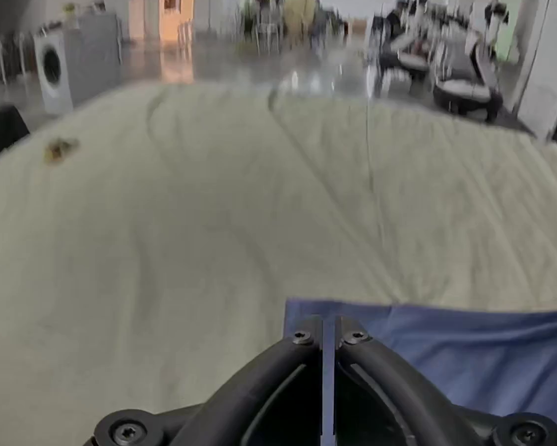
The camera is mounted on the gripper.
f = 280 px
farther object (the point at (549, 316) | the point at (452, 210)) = point at (452, 210)
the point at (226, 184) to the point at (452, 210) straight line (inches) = 13.7
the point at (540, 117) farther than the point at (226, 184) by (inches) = 56.9
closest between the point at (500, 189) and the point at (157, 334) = point at (157, 334)
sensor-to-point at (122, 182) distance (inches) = 16.4
